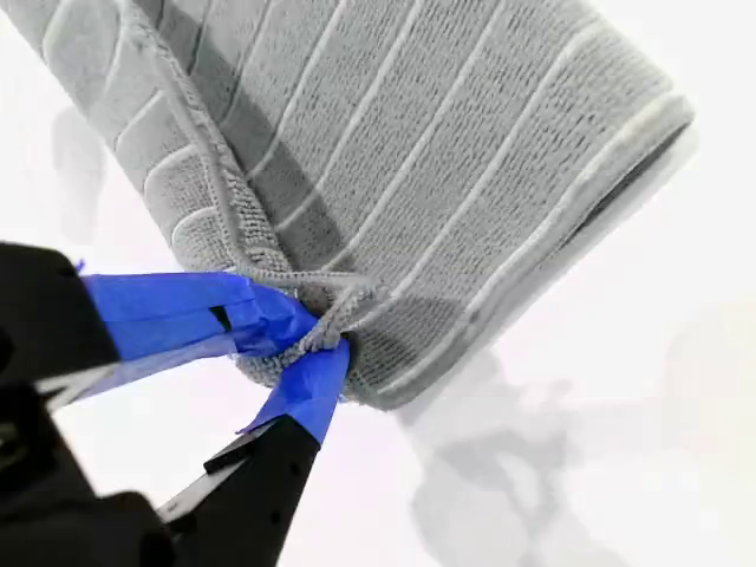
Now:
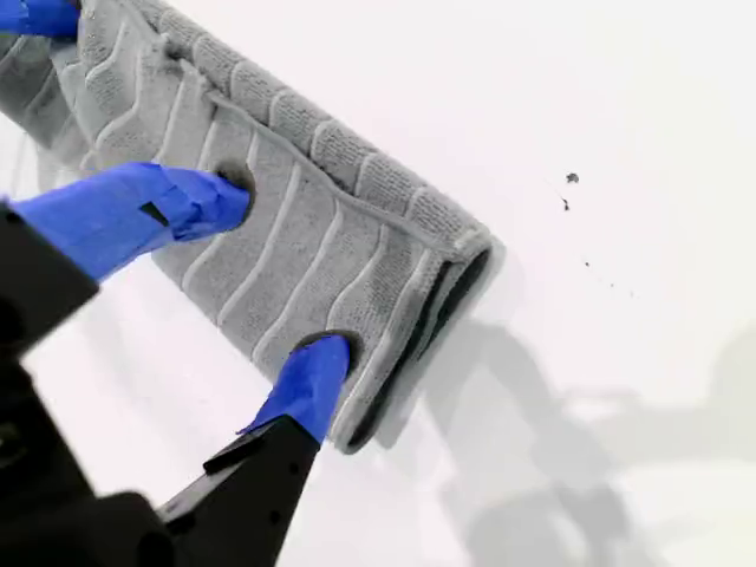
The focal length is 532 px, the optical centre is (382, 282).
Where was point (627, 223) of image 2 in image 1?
out of view
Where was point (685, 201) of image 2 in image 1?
out of view
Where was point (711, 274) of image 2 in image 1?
out of view
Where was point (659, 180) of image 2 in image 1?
out of view
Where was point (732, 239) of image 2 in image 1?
out of view
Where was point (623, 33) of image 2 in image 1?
out of view
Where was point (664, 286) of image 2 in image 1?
out of view
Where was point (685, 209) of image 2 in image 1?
out of view
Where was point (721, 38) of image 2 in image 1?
out of view
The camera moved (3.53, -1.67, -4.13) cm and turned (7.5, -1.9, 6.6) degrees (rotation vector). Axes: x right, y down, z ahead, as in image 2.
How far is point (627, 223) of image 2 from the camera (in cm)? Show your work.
Same point in image 1: out of view, so can't triangulate
Estimated depth ~ 16.6 cm
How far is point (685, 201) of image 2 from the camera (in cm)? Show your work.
Same point in image 1: out of view, so can't triangulate
Estimated depth ~ 15.7 cm
